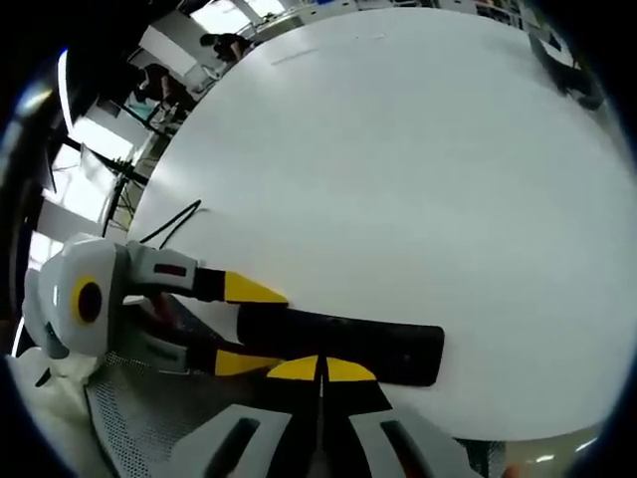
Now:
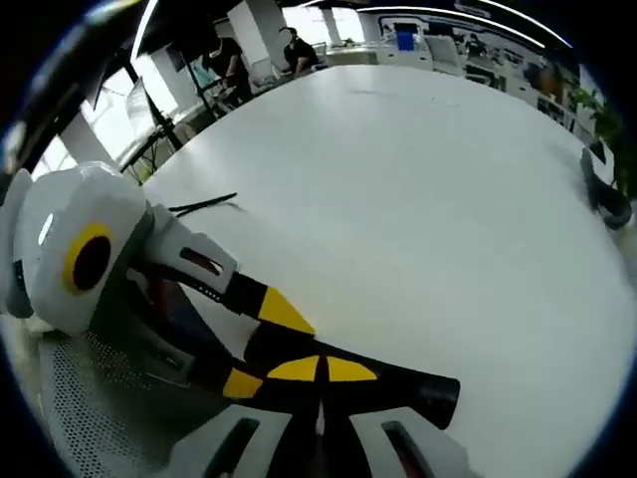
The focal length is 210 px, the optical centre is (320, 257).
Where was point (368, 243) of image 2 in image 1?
[320, 194]
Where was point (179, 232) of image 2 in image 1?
[150, 254]
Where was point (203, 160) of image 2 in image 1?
[168, 184]
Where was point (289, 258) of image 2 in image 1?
[256, 236]
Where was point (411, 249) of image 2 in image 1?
[363, 184]
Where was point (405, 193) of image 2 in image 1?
[345, 134]
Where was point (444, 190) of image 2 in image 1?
[384, 116]
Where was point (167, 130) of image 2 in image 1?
[129, 173]
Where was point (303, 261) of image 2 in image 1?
[268, 234]
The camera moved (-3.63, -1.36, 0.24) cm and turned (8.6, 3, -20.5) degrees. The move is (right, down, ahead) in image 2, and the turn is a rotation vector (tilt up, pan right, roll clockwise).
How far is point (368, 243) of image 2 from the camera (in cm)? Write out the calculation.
Same point in image 1: (320, 194)
Lens distortion: small
Without the rotation = (320, 194) rotated by (-8.6, -3, 20.5) degrees = (325, 228)
Disparity in x = 325 - 368 = -43 px
Pixels from centre = 325 - 320 = 5 px
Depth = (focal length * move right - pixels from centre * move ahead) / disparity = (210 * (-3.63) - 5 * 0.24) / (-43) = (-762.3 - 1.2) / (-43) = -763.5 / (-43) = 17.8 cm
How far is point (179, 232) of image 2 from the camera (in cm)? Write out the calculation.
Same point in image 1: (150, 254)
Lens distortion: too large to triangulate
Depth by eye ≈ 10.9 cm
